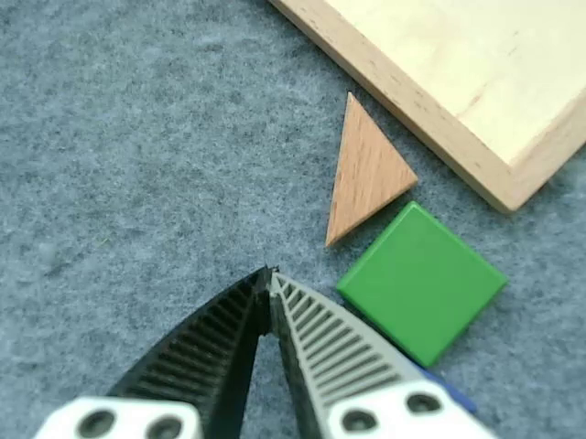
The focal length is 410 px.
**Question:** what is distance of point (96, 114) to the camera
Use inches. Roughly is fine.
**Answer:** 6 inches

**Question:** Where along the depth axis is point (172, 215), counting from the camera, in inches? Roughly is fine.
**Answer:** 5 inches

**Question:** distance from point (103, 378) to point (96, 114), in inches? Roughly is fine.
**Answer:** 3 inches

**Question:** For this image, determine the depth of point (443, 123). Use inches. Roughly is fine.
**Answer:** 5 inches

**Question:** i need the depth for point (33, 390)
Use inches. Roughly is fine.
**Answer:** 5 inches

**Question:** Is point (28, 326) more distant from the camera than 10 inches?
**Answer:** no

